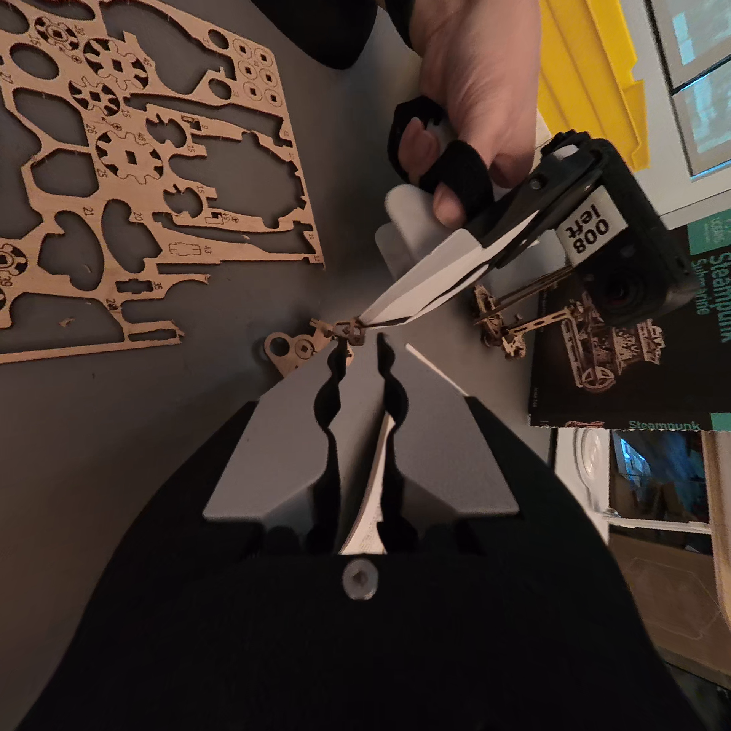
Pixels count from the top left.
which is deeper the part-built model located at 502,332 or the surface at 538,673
the part-built model located at 502,332
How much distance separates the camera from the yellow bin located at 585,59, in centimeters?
around 31.4 cm
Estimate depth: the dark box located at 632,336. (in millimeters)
around 281 mm
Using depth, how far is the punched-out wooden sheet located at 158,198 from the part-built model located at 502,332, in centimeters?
around 26.3 cm
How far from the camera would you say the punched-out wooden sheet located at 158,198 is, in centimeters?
around 13.8 cm
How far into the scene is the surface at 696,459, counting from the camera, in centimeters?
around 340.0 cm
